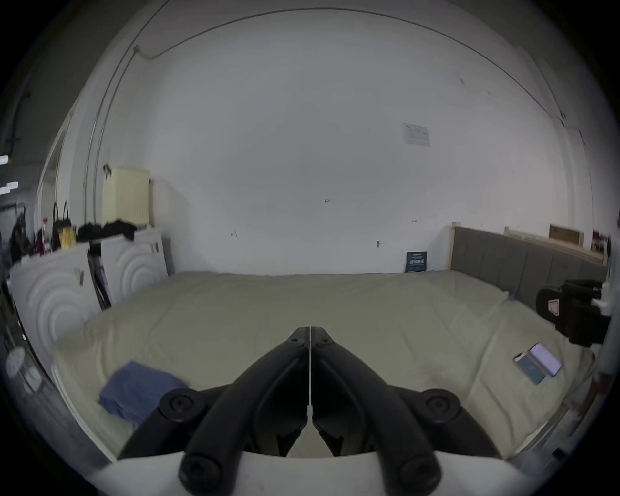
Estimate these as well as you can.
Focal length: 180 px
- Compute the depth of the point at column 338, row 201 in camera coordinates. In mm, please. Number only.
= 1152
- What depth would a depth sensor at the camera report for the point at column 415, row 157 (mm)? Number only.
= 1060
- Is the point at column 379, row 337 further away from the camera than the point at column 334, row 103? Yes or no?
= No.
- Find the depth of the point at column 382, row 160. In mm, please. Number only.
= 1083
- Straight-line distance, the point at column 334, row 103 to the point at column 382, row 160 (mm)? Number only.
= 533
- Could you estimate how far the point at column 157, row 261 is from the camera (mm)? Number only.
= 1040
